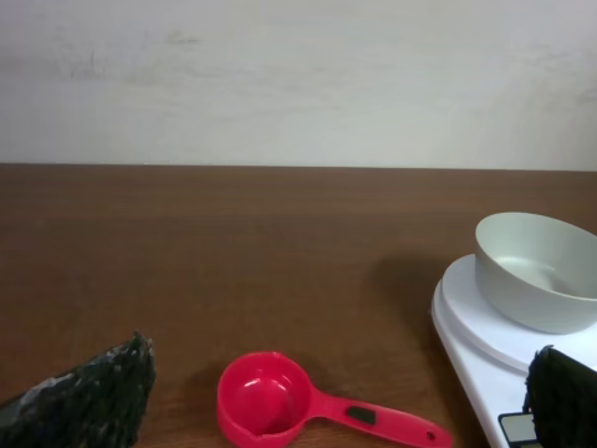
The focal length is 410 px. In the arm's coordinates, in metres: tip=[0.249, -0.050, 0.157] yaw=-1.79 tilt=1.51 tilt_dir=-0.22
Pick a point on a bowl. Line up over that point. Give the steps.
Bowl: pixel (552, 270)
Spot straight below the gripper: below the image
Error right in the image ≈ 0.200 m
Error up in the image ≈ 0.235 m
Image right, in the arm's axes = (cos(yaw), sin(yaw)) = (cos(-1.79), sin(-1.79)) = (-0.217, -0.976)
Image up, in the arm's axes = (-sin(yaw), cos(yaw)) = (0.976, -0.217)
Move = error right * image right + error up * image up = 0.200 * (-0.217, -0.976) + 0.235 * (0.976, -0.217) = (0.186, -0.246) m
New position = tip + move = (0.249, -0.050) + (0.186, -0.246) = (0.435, -0.296) m
Length of the move = sqrt(0.186^2 + (-0.246)^2) = 0.308 m
Lined up already (within 0.02 m)? 0.308 >= 0.02, so no
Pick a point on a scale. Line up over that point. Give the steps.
Scale: pixel (484, 355)
Spot straight below the gripper: below the image
Error right in the image ≈ 0.115 m
Error up in the image ≈ 0.146 m
Image right, in the arm's axes = (cos(yaw), sin(yaw)) = (cos(-1.79), sin(-1.79)) = (-0.217, -0.976)
Image up, in the arm's axes = (-sin(yaw), cos(yaw)) = (0.976, -0.217)
Move = error right * image right + error up * image up = 0.115 * (-0.217, -0.976) + 0.146 * (0.976, -0.217) = (0.118, -0.144) m
New position = tip + move = (0.249, -0.050) + (0.118, -0.144) = (0.367, -0.194) m
Length of the move = sqrt(0.118^2 + (-0.144)^2) = 0.186 m
Lined up already (within 0.02 m)? 0.186 >= 0.02, so no
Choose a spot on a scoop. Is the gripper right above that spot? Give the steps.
Scoop: pixel (275, 398)
Spot straight below the gripper: below the image
Error right in the image ≈ -0.033 m
Error up in the image ≈ 0.107 m
Image right, in the arm's axes = (cos(yaw), sin(yaw)) = (cos(-1.79), sin(-1.79)) = (-0.217, -0.976)
Image up, in the arm's axes = (-sin(yaw), cos(yaw)) = (0.976, -0.217)
Move = error right * image right + error up * image up = -0.033 * (-0.217, -0.976) + 0.107 * (0.976, -0.217) = (0.112, 0.009) m
New position = tip + move = (0.249, -0.050) + (0.112, 0.009) = (0.361, -0.041) m
Length of the move = sqrt(0.112^2 + 0.009^2) = 0.112 m
Lined up (within 0.02 m)? 0.112 >= 0.02, so no
